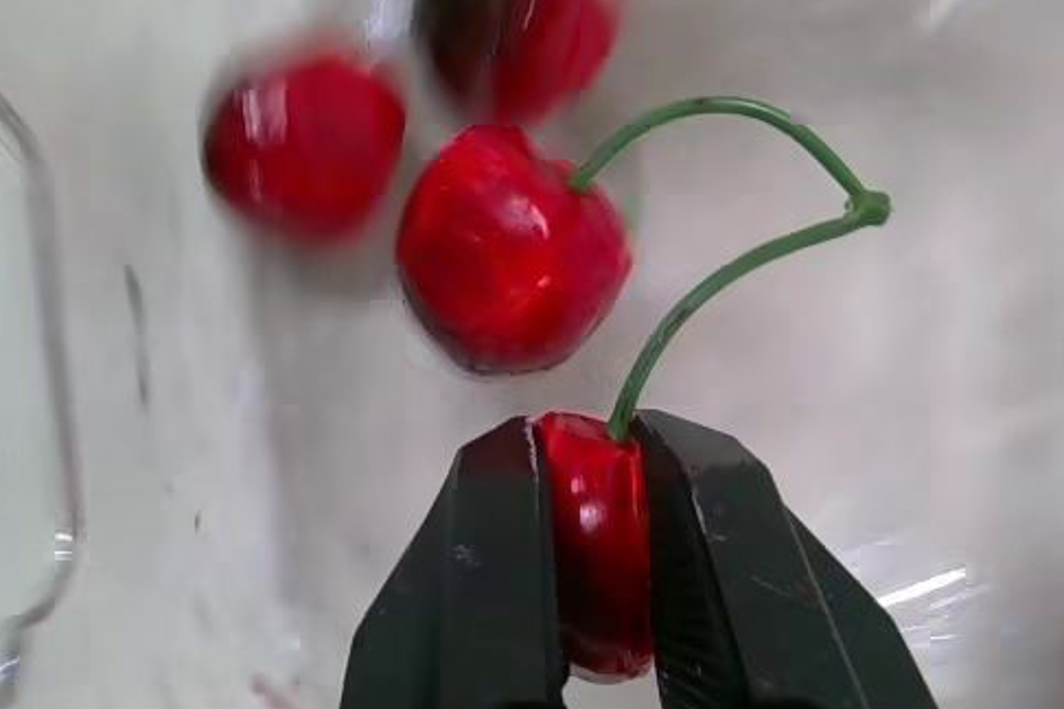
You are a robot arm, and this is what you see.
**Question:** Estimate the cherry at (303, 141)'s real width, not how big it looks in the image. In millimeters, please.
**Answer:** 28

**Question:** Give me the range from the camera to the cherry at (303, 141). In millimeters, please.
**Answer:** 131

